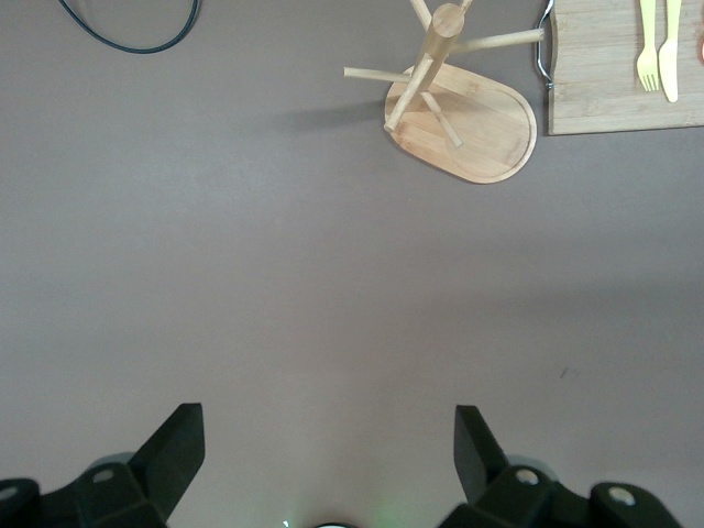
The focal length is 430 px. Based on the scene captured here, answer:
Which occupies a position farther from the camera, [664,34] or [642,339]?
[642,339]

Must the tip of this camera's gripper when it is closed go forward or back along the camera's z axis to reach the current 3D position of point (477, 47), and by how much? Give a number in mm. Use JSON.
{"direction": "forward", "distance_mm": 203}

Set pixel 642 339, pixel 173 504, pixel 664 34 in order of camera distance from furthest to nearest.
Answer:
pixel 642 339
pixel 664 34
pixel 173 504

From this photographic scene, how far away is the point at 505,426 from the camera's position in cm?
67.7

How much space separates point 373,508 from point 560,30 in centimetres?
77.4

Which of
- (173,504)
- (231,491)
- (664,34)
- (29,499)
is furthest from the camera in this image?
(231,491)

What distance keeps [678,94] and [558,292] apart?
0.31 m

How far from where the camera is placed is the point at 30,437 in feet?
2.30

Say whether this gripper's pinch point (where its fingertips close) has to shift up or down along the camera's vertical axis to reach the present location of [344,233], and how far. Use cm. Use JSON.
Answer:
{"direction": "up", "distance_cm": 11.4}

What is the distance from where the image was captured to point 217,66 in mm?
600

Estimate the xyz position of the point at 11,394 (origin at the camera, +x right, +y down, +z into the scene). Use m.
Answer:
(-0.559, 0.204, 0.688)

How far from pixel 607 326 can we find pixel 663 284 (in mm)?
101

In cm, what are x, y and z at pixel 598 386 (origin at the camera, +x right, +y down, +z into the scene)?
(38.1, 18.5, 66.2)

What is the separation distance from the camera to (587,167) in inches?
24.01

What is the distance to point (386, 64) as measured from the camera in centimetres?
59.4

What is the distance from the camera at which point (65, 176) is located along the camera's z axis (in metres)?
0.63

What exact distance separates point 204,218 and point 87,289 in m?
0.22

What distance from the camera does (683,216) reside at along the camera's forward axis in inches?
24.31

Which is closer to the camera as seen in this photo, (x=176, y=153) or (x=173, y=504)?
(x=173, y=504)

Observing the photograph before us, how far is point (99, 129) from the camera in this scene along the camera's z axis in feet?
2.03

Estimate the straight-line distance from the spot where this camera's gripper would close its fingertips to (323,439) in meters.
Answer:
0.57

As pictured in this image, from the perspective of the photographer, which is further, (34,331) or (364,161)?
(34,331)

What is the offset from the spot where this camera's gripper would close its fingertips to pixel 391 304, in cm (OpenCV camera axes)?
(6.4, -0.9, 48.5)

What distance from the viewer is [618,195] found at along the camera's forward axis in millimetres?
615

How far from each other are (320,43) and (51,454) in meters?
0.78

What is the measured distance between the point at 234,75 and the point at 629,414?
0.79 meters

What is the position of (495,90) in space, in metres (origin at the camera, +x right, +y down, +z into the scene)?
(0.194, -0.246, 0.586)
